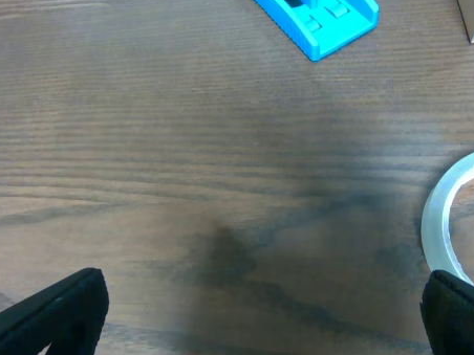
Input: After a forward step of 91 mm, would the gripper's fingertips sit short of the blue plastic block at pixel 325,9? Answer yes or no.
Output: Yes.
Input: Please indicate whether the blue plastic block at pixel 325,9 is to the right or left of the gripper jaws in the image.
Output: Right.
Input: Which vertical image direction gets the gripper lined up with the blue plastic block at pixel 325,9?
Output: Up.
